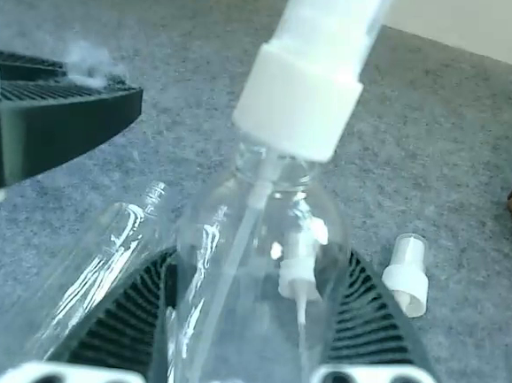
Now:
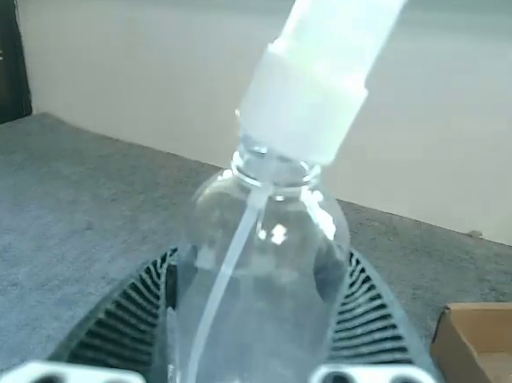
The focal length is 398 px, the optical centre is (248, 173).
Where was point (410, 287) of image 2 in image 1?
[496, 138]
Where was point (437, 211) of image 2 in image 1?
out of view
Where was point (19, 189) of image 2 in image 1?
[61, 8]
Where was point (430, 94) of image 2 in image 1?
out of view
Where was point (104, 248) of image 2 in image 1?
[154, 75]
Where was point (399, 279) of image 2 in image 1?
[484, 128]
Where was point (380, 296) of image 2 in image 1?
on the gripper
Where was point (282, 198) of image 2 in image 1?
moved
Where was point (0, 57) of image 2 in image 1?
out of view
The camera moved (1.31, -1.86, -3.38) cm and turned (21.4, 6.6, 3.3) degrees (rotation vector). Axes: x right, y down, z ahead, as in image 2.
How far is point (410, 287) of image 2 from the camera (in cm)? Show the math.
Same point in image 1: (496, 138)
Lens distortion: small
Without the rotation = (496, 138) rotated by (-21.4, -6.6, -3.3) degrees = (444, 275)
Disparity in x = 444 - 410 = 34 px
Pixels from centre = 444 - 248 = 196 px
Depth = (focal length * move right - pixels from centre * move ahead) / disparity = (398 * 1.31 - 196 * (-3.38)) / 34 = (521.38 - (-662.48)) / 34 = 1183.86 / 34 = 34.8 cm
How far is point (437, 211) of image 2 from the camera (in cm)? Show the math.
Same point in image 1: out of view, so can't triangulate
Estimated depth ~ 44.2 cm
